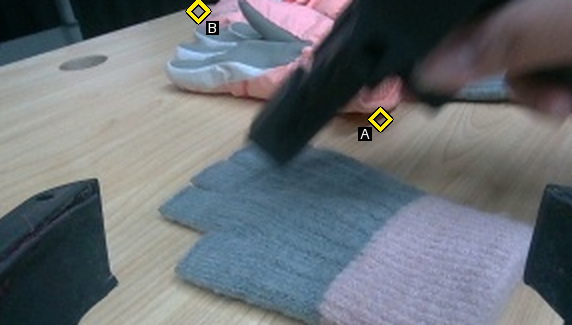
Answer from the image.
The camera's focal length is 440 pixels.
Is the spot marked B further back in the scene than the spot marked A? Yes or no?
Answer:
Yes.
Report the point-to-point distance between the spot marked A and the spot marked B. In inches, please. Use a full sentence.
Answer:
A string stretched from the spot marked A to the spot marked B would measure 17.3 inches.
